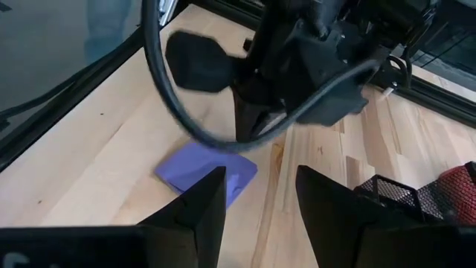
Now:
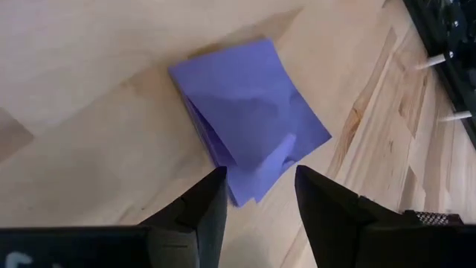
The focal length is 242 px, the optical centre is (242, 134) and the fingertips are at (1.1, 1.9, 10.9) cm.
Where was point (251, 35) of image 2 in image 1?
[187, 138]
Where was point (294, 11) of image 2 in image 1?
[202, 118]
